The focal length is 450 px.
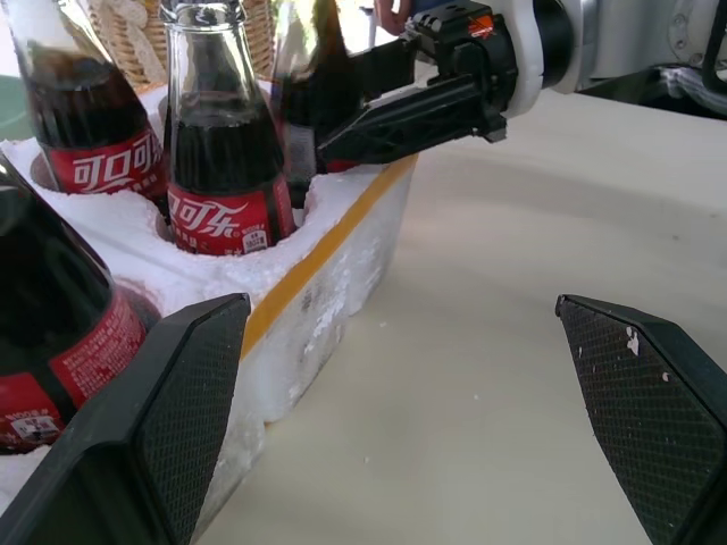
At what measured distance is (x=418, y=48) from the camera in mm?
233

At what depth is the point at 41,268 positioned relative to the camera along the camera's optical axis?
11.4 cm

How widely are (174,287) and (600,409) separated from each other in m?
0.141

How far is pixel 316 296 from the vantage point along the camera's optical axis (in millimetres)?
206

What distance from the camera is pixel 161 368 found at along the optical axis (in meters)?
0.065

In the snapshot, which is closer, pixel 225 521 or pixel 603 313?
pixel 603 313

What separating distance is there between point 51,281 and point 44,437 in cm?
5.2

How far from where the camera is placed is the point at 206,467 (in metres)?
0.075

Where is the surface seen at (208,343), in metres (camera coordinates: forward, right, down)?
(0.080, -0.027, 0.012)

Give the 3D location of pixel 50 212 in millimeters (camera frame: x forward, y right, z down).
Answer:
(119, -84, -16)

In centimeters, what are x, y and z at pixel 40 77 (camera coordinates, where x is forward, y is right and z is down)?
(18.4, -13.4, -8.1)

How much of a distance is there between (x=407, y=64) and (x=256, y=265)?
0.461 ft

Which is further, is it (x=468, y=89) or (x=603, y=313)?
(x=468, y=89)

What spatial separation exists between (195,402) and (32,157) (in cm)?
20.5

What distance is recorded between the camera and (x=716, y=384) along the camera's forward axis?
6.4 centimetres

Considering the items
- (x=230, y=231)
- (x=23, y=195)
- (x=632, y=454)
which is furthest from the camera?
(x=230, y=231)

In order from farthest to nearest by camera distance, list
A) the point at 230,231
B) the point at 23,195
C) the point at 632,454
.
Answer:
the point at 230,231 > the point at 23,195 > the point at 632,454

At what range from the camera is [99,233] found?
0.186m

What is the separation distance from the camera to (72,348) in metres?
0.124

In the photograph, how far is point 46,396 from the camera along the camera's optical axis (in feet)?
0.409

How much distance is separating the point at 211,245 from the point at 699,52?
0.229 metres

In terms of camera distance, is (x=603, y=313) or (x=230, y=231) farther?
(x=230, y=231)

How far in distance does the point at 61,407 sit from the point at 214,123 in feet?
0.348
